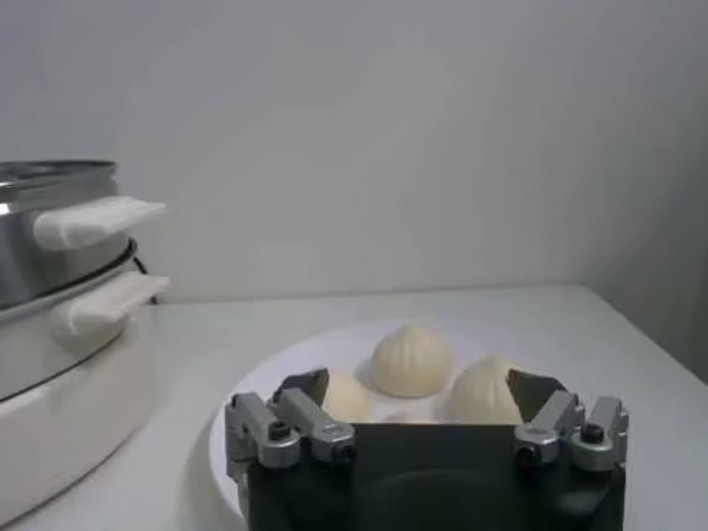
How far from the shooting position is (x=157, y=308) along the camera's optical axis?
0.699 meters

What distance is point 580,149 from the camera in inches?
24.34

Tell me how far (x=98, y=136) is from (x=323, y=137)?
0.298m

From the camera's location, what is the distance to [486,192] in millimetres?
643

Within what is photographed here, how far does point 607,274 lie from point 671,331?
152 mm

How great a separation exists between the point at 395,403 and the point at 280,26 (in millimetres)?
474

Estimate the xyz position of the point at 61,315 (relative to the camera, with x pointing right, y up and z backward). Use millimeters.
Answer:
(-191, -33, -327)

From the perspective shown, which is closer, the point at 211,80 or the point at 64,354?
the point at 64,354

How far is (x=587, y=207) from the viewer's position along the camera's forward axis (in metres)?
0.643

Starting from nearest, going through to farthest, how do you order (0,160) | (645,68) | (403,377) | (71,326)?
1. (71,326)
2. (403,377)
3. (645,68)
4. (0,160)

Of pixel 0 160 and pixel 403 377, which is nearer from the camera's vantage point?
pixel 403 377

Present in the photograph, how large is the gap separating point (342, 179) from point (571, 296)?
0.360m

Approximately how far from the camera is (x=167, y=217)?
2.216 feet

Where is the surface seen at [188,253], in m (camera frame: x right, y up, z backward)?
(-0.232, 0.017, -0.690)

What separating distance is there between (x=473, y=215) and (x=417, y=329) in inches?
10.57

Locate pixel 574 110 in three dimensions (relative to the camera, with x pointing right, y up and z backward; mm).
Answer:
(294, 206, -602)

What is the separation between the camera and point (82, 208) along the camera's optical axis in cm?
33.1

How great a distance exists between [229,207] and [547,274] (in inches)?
18.34

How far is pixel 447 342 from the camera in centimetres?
45.1

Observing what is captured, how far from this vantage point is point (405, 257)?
2.223ft

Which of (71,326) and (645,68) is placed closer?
(71,326)

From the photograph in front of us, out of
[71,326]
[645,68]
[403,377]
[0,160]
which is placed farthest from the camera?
[0,160]

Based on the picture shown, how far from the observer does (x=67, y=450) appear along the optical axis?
0.345m
